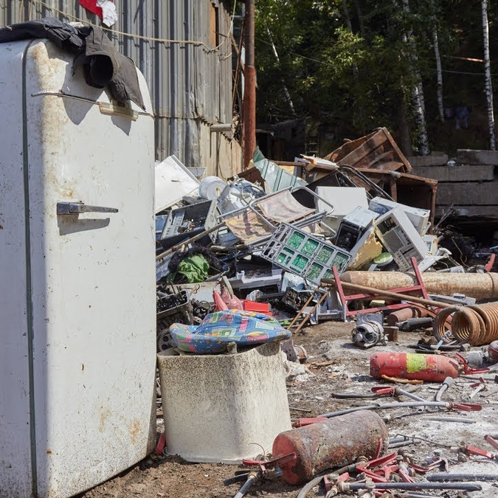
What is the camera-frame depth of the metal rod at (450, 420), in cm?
508.8
